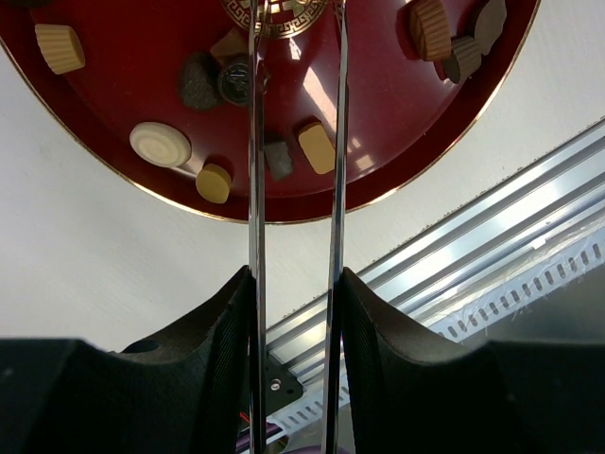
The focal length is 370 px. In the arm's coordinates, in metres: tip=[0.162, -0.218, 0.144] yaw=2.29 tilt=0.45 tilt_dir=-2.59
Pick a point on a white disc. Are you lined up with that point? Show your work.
White disc: pixel (163, 146)
Spot straight below the gripper: (281, 179)
Gap right in the picture ≈ -0.076 m
Gap up in the picture ≈ 0.028 m
Picture right, in the arm's axes = (cos(yaw), sin(yaw)) = (cos(2.29), sin(2.29)) = (-0.659, 0.752)
Picture up, in the arm's axes = (-sin(yaw), cos(yaw)) = (-0.752, -0.659)
Move = gap right × picture right + gap up × picture up = -0.076 × (-0.659, 0.752) + 0.028 × (-0.752, -0.659) = (0.029, -0.076) m
Target = tip + move = (0.162, -0.218) + (0.029, -0.076) = (0.191, -0.294) m
Length of the move = √(0.029² + (-0.076)²) = 0.081 m
Lined up (within 0.02 m)? 0.081 ≥ 0.02, so no
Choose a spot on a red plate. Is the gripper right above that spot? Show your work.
Red plate: pixel (408, 113)
Spot straight below the gripper: (281, 179)
Gap right in the picture ≈ 0.088 m
Gap up in the picture ≈ 0.045 m
Picture right, in the arm's axes = (cos(yaw), sin(yaw)) = (cos(2.29), sin(2.29)) = (-0.659, 0.752)
Picture up, in the arm's axes = (-sin(yaw), cos(yaw)) = (-0.752, -0.659)
Move = gap right × picture right + gap up × picture up = 0.088 × (-0.659, 0.752) + 0.045 × (-0.752, -0.659) = (-0.092, 0.037) m
Target = tip + move = (0.162, -0.218) + (-0.092, 0.037) = (0.070, -0.181) m
Length of the move = √((-0.092)² + 0.037²) = 0.099 m
Lined up (within 0.02 m)? 0.099 ≥ 0.02, so no
